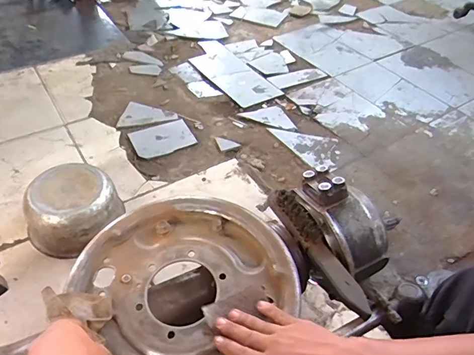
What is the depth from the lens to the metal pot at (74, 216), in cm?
97.5
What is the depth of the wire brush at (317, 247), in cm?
57.6
